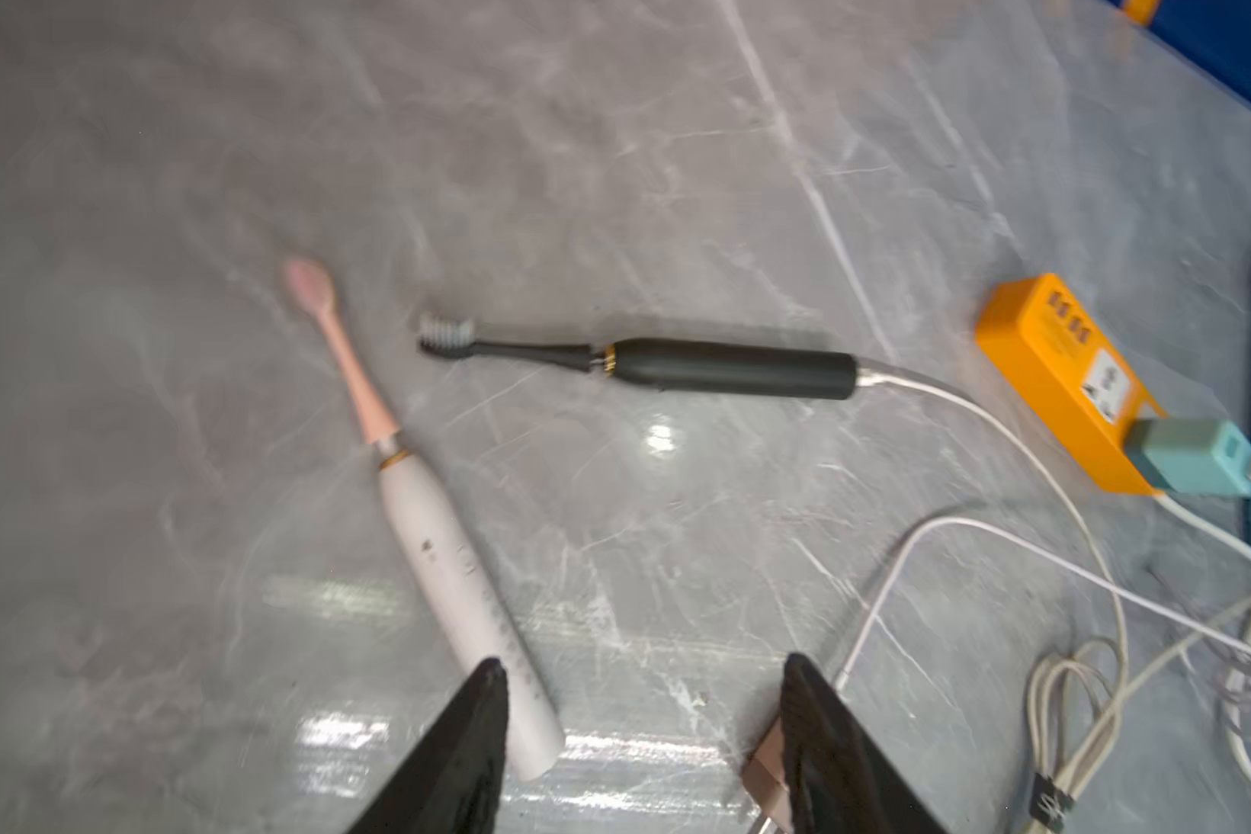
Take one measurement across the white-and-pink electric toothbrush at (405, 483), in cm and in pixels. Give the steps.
True span ≈ 22.7 cm
Edges: (292, 260), (549, 767)
Span in pixels = √((549 - 292)² + (767 - 260)²) = 568 px
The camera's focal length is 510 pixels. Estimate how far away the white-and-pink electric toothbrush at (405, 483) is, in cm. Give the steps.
Depth = focal length · true span / span in pixels = 510 · 22.7 / 568 = 20.4 cm
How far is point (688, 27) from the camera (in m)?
0.283
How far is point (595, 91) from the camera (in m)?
0.264
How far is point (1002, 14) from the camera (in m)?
0.362
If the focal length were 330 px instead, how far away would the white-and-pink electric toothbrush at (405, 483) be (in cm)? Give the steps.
Depth = focal length · true span / span in pixels = 330 · 22.7 / 568 = 13.2 cm
